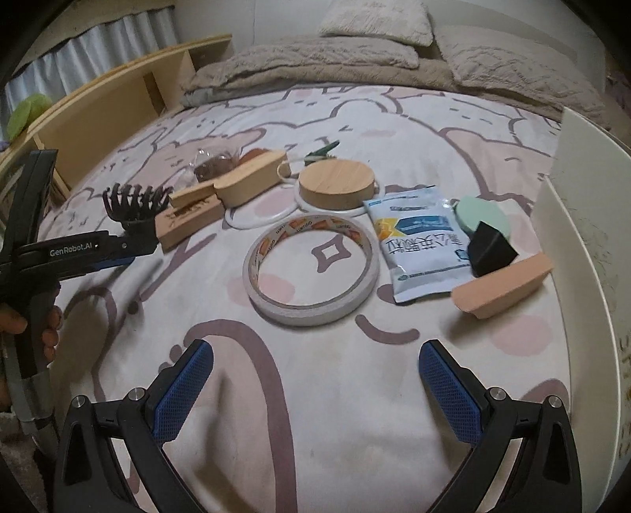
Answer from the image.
Looking at this photo, what's the depth of point (149, 315), in m? Round it.

0.16 metres

I'd like to know the distance between point (396, 127) and point (410, 326). I need it in m. Round it.

0.29 metres

Where along the depth axis is point (410, 326), counting from the camera, in m? Round it.

0.12 metres

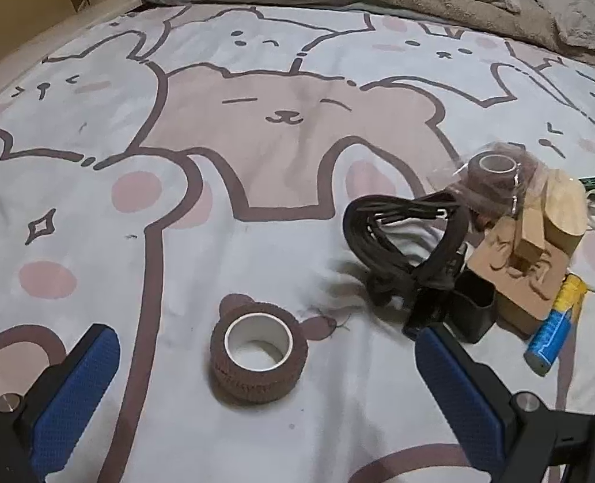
Looking at this photo, what's the depth of point (537, 45), in m? Round it.

0.55 metres

I'd like to know the distance between point (64, 431) and point (537, 45). I need it in m. Round it.

0.89 metres

Where along the depth axis is point (473, 83), counting from the camera, in m? Round it.

0.38 metres

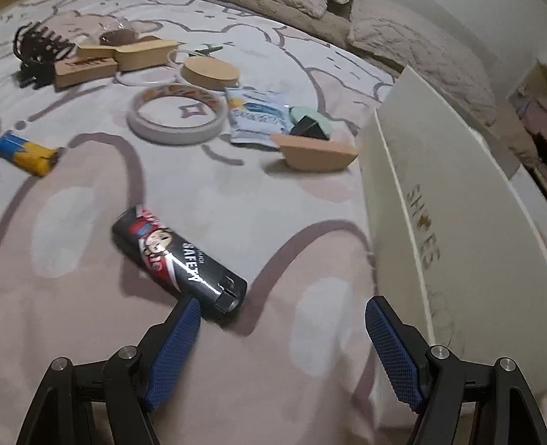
Looking at this photo, what's the depth of point (316, 108), in m? Round it.

0.30 metres

I'd like to know the distance between point (364, 407) and point (146, 374). I need it in m. Round it.

0.12 metres

Where along the depth axis is point (366, 207), counting from the camera, in m? Round it.

0.22 metres

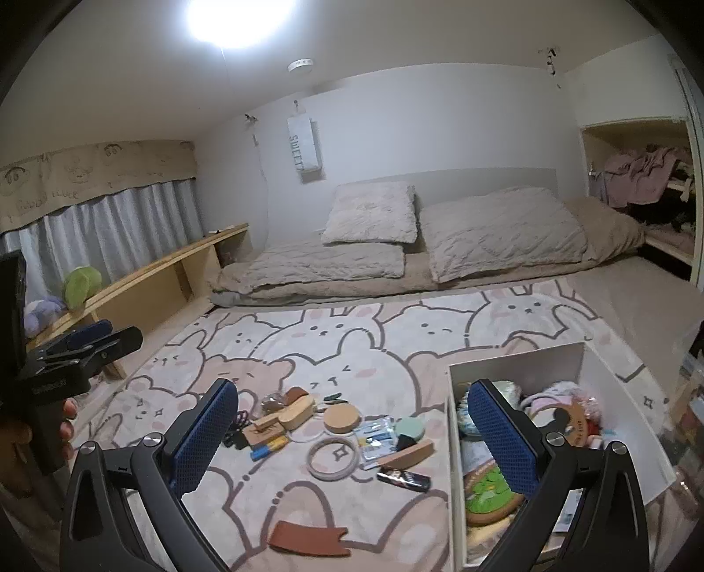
Looking at this photo, what's the depth of point (170, 113), in m? Round it.

0.79 metres

I'd like to know the distance between point (581, 337) and point (170, 113). I need it in m. Round it.

1.69 metres

Where along the depth axis is point (329, 253), counting from the camera, in m? Round it.

1.06 metres

